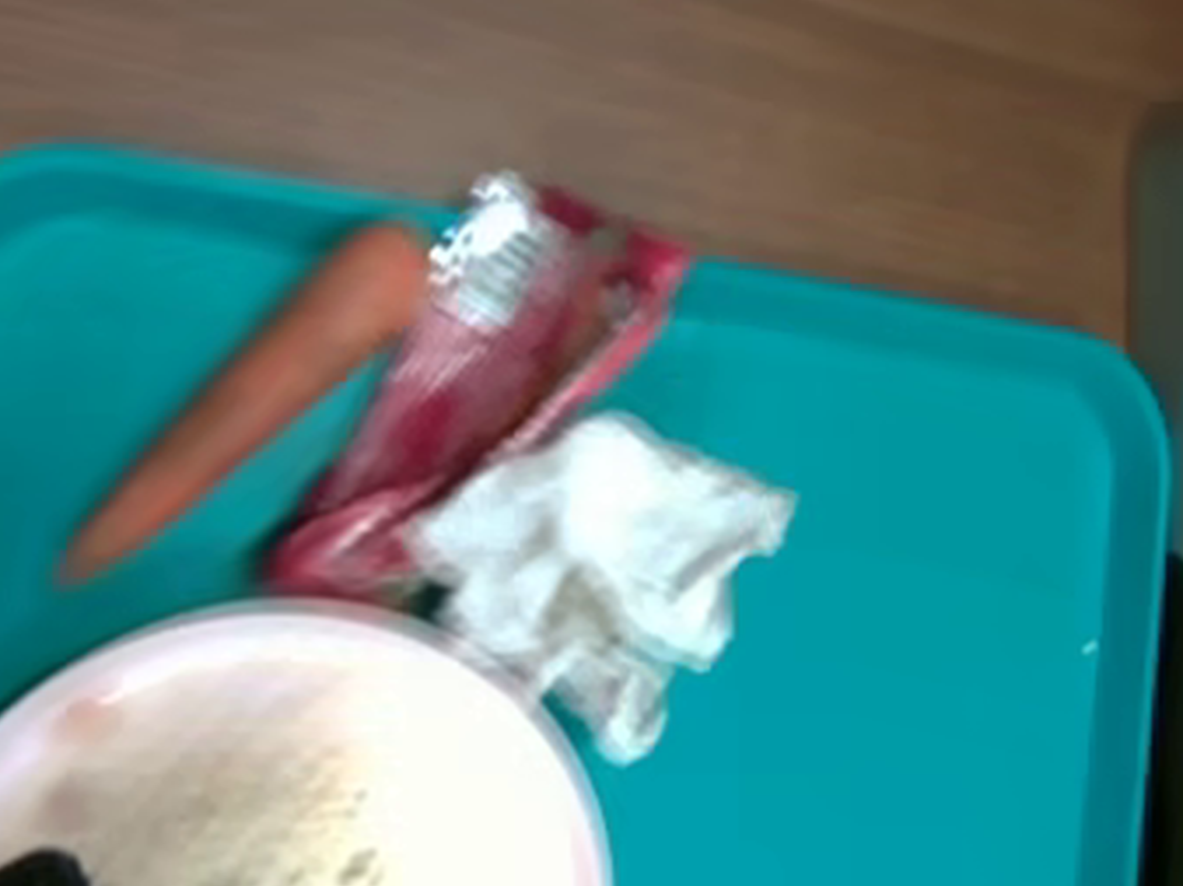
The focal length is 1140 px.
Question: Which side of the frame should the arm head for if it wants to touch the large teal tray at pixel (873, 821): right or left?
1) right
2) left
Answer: 1) right

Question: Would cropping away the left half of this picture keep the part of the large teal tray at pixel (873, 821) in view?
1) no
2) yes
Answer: 2) yes

